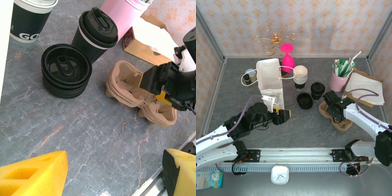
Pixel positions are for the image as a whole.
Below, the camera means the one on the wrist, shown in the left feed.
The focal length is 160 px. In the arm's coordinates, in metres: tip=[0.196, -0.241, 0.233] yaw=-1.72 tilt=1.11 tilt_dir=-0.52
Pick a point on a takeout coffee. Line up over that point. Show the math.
Takeout coffee: at (97, 33)
Where the gripper would land: (33, 180)
Gap right in the picture ~ 0.031 m
Gap up in the picture ~ 0.241 m
Picture right, in the arm's axes = (cos(yaw), sin(yaw)) = (cos(-1.72), sin(-1.72)) = (-0.149, -0.989)
Picture up, in the arm's axes = (-sin(yaw), cos(yaw)) = (0.989, -0.149)
Move = gap right * picture right + gap up * picture up = 0.031 * (-0.149, -0.989) + 0.241 * (0.989, -0.149) = (0.234, -0.067) m
Target = tip + move = (0.196, -0.241) + (0.234, -0.067) = (0.430, -0.308) m
Distance to move = sqrt(0.234**2 + (-0.067)**2) = 0.243 m
Already lined up (within 0.02 m)? 0.243 >= 0.02, so no
